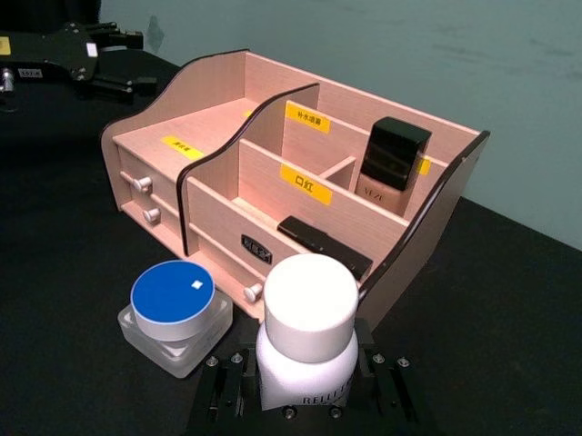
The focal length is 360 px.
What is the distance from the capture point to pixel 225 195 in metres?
0.325

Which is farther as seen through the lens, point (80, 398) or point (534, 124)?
point (534, 124)

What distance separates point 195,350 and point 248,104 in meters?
0.292

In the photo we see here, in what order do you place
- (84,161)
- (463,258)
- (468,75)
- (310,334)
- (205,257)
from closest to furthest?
(310,334) < (205,257) < (463,258) < (468,75) < (84,161)

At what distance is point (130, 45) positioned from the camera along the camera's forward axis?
400 millimetres

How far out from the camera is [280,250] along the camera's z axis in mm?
237

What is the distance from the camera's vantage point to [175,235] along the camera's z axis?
0.346m

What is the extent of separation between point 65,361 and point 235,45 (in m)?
0.575

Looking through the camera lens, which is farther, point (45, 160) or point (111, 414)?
point (45, 160)

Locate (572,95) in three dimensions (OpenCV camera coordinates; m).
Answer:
(0.287, -0.124, 0.360)

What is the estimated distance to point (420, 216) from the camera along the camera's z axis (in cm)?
22.5

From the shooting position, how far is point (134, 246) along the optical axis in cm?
33.8

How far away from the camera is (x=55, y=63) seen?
0.333m

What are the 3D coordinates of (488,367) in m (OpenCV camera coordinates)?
(0.154, 0.115, 0.274)

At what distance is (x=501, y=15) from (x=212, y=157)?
13.27 inches

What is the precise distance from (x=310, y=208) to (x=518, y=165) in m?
0.294

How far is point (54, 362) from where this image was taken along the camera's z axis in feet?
0.808

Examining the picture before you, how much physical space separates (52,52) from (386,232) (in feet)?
1.149

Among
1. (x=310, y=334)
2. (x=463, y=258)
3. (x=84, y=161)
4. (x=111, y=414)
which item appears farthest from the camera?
(x=84, y=161)

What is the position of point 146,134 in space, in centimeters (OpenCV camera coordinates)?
(-13.6, -8.0, 34.1)

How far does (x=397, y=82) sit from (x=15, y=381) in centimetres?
49.7

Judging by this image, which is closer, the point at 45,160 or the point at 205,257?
the point at 205,257

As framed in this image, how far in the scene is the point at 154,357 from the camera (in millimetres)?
243
